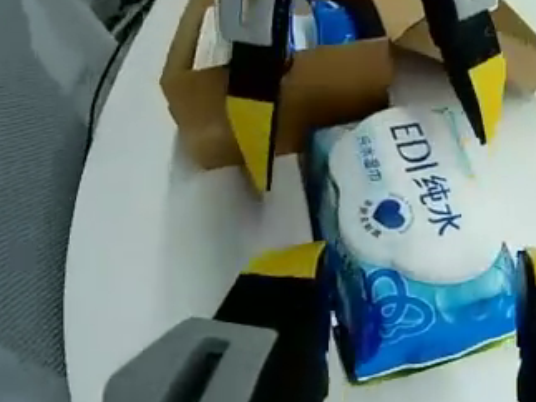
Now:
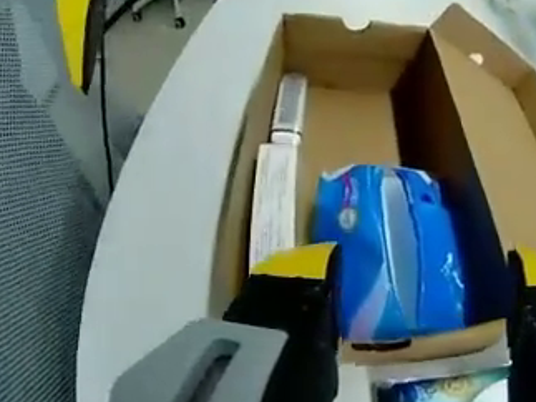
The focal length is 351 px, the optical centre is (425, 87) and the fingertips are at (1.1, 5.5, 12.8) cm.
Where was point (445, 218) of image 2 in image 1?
[345, 21]
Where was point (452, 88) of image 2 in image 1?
out of view
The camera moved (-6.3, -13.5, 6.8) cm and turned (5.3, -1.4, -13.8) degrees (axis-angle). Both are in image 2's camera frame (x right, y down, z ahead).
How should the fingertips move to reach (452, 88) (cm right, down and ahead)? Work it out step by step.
Match in image 1: out of view, so can't triangulate
Depth by eye ≈ 29.3 cm
Right of the camera = (x - centre x) × depth / focal length = (452 - 425) × 29.3 / 351 = 2.3 cm
Down from the camera = (y - centre y) × depth / focal length = (88 - 87) × 29.3 / 351 = 0.1 cm
Offset = (right, down, depth) - fingertips = (2.3, 0.1, 29.3) - (1.1, 5.5, 12.8) = (1.2, -5.4, 16.5) cm
Is that point where the fingertips would close? no
